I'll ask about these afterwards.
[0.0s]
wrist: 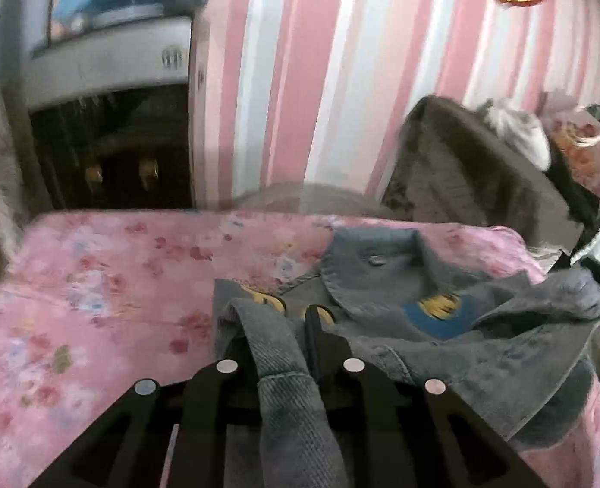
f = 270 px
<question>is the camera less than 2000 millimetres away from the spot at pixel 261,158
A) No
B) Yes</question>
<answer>B</answer>
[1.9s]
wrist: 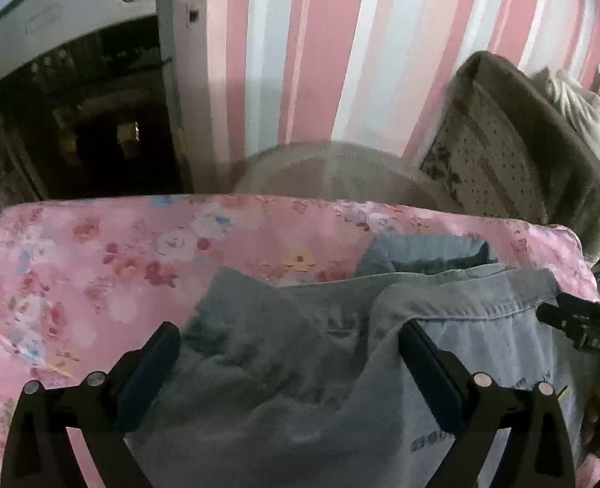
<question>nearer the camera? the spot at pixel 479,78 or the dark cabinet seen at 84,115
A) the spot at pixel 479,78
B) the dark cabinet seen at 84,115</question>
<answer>B</answer>
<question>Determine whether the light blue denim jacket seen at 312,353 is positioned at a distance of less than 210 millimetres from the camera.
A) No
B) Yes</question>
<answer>B</answer>
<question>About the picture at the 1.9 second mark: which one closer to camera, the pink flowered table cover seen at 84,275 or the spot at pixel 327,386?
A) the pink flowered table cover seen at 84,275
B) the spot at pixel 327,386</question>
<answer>B</answer>
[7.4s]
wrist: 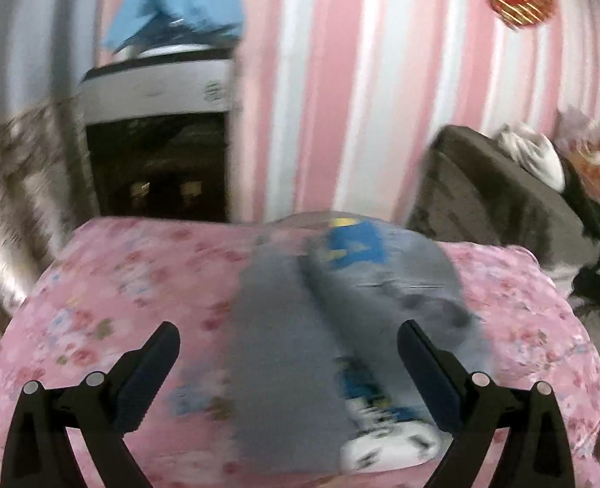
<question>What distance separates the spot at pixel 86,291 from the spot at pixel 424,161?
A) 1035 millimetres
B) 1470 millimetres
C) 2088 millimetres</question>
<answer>A</answer>
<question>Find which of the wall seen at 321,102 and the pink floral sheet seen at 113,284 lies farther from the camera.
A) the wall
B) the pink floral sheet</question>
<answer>A</answer>
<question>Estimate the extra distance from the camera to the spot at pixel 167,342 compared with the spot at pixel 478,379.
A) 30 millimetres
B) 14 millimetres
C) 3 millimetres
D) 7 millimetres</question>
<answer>A</answer>
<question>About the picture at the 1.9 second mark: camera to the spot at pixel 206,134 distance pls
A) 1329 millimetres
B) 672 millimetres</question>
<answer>B</answer>
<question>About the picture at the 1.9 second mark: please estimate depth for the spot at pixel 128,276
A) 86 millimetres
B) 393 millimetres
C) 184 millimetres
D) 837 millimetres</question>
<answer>C</answer>
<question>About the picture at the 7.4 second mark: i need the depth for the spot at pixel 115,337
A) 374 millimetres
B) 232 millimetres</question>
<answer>B</answer>
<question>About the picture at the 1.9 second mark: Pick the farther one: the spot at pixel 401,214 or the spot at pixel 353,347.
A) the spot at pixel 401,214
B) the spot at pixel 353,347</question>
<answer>A</answer>
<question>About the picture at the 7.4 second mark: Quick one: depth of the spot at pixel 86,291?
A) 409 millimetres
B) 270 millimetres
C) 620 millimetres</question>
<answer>B</answer>
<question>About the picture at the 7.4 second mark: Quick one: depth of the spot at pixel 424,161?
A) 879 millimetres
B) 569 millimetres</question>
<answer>A</answer>
